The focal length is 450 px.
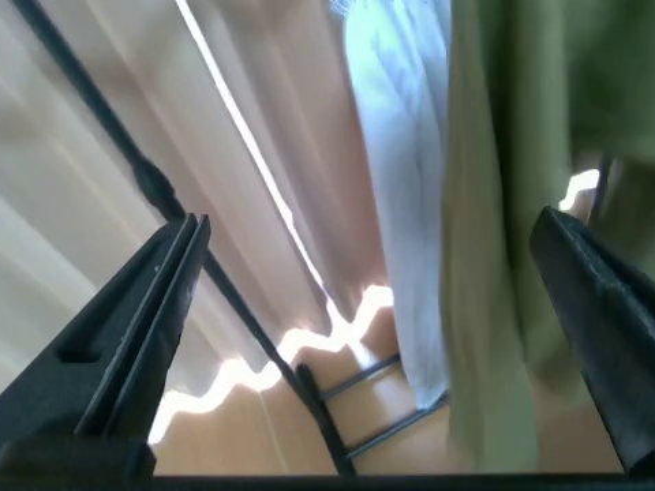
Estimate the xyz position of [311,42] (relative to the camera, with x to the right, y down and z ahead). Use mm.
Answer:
(-24, -315, 686)

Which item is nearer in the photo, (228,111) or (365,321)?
(228,111)

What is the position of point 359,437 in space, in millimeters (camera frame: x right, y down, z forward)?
(76, 449, 1034)

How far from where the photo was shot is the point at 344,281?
1.105m

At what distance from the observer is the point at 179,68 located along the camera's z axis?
0.625m

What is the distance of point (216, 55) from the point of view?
0.640 metres

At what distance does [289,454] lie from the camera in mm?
1055

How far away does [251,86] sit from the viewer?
2.275 ft

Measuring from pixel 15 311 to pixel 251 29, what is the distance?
25.44 inches

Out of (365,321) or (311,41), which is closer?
(311,41)

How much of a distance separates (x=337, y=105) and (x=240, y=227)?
29.0cm

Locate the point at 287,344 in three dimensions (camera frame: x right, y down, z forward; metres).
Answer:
(-0.105, 0.260, 1.171)

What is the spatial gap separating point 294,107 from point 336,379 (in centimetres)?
69.7

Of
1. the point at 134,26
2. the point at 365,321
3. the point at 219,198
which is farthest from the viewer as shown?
the point at 365,321

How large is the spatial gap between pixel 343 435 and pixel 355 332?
269 mm

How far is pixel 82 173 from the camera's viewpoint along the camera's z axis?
66.7 cm

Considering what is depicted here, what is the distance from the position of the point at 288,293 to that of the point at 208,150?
434 millimetres

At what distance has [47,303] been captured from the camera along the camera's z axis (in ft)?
2.671

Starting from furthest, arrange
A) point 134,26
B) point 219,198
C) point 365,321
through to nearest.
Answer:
point 365,321 > point 219,198 > point 134,26

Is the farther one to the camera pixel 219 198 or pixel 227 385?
pixel 227 385

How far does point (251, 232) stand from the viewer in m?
0.877

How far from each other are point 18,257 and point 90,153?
23.6 cm

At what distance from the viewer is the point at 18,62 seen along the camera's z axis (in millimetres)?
554
